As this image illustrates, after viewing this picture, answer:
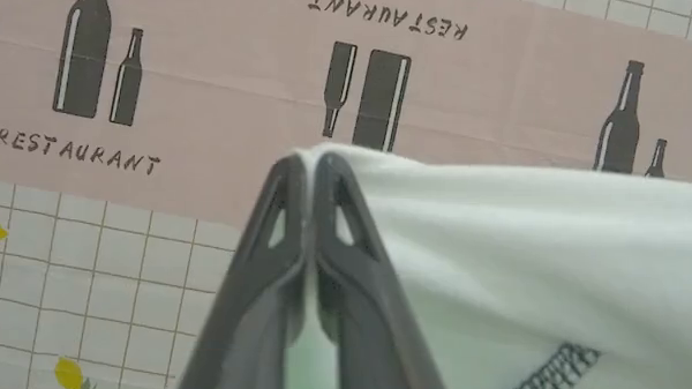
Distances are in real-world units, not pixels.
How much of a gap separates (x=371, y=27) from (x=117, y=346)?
32.9cm

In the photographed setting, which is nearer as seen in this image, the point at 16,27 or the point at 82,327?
the point at 16,27

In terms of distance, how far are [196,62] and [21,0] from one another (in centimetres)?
14.1

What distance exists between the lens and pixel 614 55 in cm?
46.7

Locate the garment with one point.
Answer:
[653, 260]

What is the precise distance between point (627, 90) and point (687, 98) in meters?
0.059

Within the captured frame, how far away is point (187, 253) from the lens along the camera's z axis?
0.452 metres

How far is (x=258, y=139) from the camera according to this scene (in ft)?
1.447

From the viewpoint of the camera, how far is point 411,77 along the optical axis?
448 millimetres

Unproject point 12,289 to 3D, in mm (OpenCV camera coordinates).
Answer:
(-267, 77, 439)

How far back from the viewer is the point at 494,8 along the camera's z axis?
446 millimetres

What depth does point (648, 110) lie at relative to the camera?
48.2 centimetres

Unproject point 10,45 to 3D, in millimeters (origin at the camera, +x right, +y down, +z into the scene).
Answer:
(-256, -113, 402)

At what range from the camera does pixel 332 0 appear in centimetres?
42.8

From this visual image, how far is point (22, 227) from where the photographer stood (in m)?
0.430

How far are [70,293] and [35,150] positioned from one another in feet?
0.388

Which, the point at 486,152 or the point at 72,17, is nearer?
the point at 72,17
